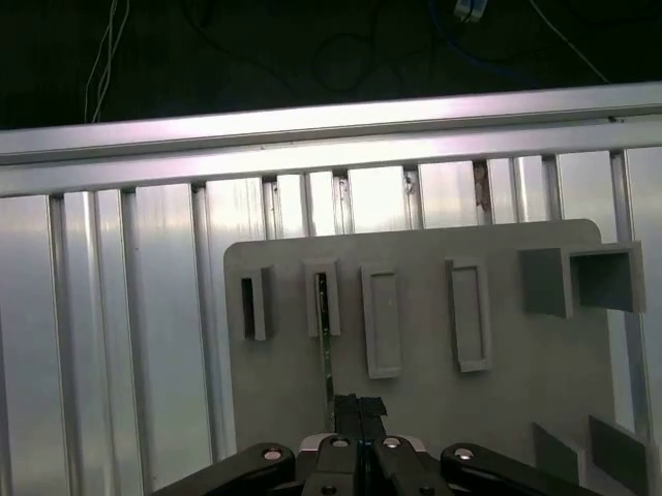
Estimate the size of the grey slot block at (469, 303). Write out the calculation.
True size ~ 5.8 cm
Opposite edges: (465, 258), (475, 371)
Apparent size = sqrt((475 - 465)**2 + (371 - 258)**2) = 113 px
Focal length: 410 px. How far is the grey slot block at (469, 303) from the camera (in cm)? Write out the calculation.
Distance from the camera = focal length * true size / apparent size = 410 * 5.8 / 113 = 21.0 cm
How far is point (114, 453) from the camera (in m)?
0.225
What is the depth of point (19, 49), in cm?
106.3
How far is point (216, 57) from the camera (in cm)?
106.1
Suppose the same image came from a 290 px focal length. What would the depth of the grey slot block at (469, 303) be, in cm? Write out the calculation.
Distance from the camera = focal length * true size / apparent size = 290 * 5.8 / 113 = 14.9 cm
